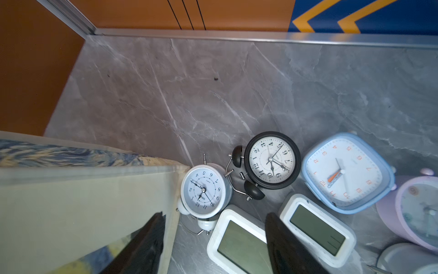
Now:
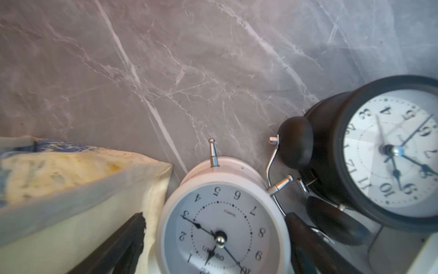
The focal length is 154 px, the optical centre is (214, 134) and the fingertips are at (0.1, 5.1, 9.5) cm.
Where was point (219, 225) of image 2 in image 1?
[204, 185]
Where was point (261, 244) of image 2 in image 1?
[218, 194]
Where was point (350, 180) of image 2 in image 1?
[255, 171]
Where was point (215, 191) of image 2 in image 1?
[203, 172]
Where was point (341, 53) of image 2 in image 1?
[268, 116]
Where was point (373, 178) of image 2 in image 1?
[264, 171]
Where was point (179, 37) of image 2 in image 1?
[195, 107]
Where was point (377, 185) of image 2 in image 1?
[266, 173]
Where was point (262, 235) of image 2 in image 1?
[219, 190]
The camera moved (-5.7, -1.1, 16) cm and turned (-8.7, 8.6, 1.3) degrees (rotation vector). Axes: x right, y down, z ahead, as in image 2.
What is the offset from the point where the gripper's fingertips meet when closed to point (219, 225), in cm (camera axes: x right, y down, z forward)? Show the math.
In image 1: (204, 185)
Lens distortion: small
Without the rotation = (204, 185) rotated by (8.7, -8.6, -1.3) degrees = (182, 161)
Parallax in y = 161 − 225 = -64 px
Pixels from centre = 161 − 134 = 27 px
Depth = (focal length × move down − pixels from centre × move ahead) / parallax = (154 × (-1.1) − 27 × 16) / (-64) = (-169.4 − 432) / (-64) = -601.4 / (-64) = 9.4 cm
Right of the camera ≈ 0.3 cm
Down from the camera ≈ 5.2 cm
Offset = (right, down, depth) − fingertips = (0.3, 5.2, 9.4) − (0.1, 5.1, 9.5) = (0.2, 0.1, -0.1) cm
Between the fingers? yes
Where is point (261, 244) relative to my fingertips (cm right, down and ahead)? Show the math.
In image 1: (218, 194)
Lens distortion: small
Without the rotation = (218, 194) rotated by (8.7, -8.6, -1.3) degrees = (196, 169)
Parallax in y = 169 − 244 = -75 px
Pixels from centre = 169 − 134 = 35 px
Depth = (focal length × move down − pixels from centre × move ahead) / parallax = (154 × (-1.1) − 35 × 16) / (-75) = (-169.4 − 560) / (-75) = -729.4 / (-75) = 9.7 cm
Right of the camera ≈ 3.0 cm
Down from the camera ≈ 6.5 cm
Offset = (right, down, depth) − fingertips = (3.0, 6.5, 9.7) − (0.1, 5.1, 9.5) = (2.9, 1.4, 0.2) cm
Between the fingers? maybe
